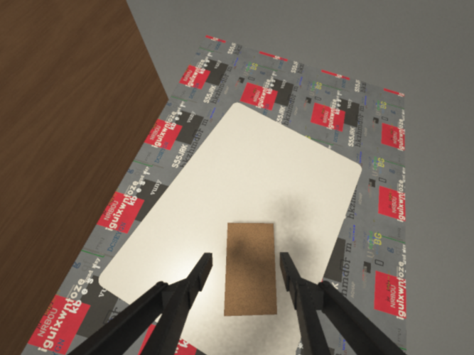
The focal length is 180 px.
1. If I wanted my jaws lined up with the spot at x=329, y=168, how far would I slide sideways? (Unit: cm) Roughly is fine.
17 cm right
2. Which one is the hand closer to, the spot at x=348, y=194 or the box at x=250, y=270?
the box
3. does the spot at x=229, y=194 fall within 9 cm of gripper tips
no
4. Does pointing the jaws straight at the spot at x=329, y=168 require an upward or a downward shift in the gripper camera image?
up
5. Robot, how far forward along the gripper's pointing direction is the spot at x=329, y=168 from your fingertips? (Unit: cm) Roughly is fine.
25 cm
